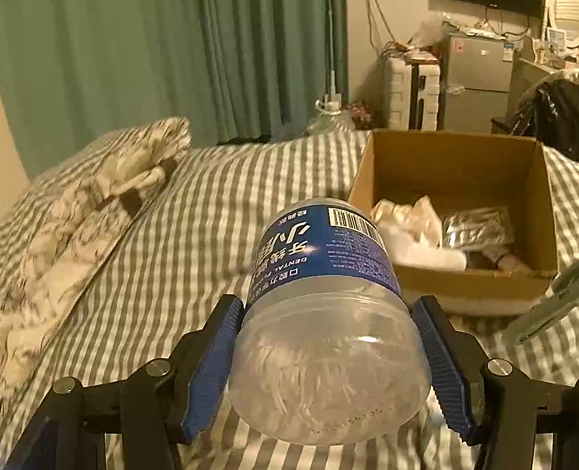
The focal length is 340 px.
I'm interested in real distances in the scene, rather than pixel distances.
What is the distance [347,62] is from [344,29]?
0.729 ft

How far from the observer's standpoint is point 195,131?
1.974 metres

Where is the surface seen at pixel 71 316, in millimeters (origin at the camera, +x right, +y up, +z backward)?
(-315, -120, -407)

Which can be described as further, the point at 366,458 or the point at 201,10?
the point at 201,10

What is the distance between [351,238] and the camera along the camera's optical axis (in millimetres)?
118

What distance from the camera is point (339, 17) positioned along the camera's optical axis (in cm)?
179.6

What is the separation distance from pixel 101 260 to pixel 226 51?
6.575 feet

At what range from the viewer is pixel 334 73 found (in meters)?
2.053

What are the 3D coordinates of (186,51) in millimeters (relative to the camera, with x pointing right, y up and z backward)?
(-639, 1065, -1743)

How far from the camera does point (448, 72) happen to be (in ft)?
4.997

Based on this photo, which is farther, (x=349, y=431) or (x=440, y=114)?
(x=440, y=114)

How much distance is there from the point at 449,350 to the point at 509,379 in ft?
0.060

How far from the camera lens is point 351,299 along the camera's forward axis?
9.3 centimetres

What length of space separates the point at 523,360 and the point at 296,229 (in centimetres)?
29.6

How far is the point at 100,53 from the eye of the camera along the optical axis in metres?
1.020

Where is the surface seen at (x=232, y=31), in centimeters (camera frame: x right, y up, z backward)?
(-40.8, 131.6, -192.0)

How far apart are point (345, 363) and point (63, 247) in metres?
0.501

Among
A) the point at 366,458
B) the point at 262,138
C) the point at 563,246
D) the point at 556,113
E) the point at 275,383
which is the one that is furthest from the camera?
the point at 262,138

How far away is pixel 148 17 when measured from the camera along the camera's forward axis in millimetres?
1278

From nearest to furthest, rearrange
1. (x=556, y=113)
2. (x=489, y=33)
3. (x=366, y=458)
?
(x=366, y=458)
(x=556, y=113)
(x=489, y=33)

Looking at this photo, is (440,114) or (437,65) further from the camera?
(440,114)

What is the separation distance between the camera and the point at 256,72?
2097 mm

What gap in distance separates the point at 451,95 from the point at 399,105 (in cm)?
31.0
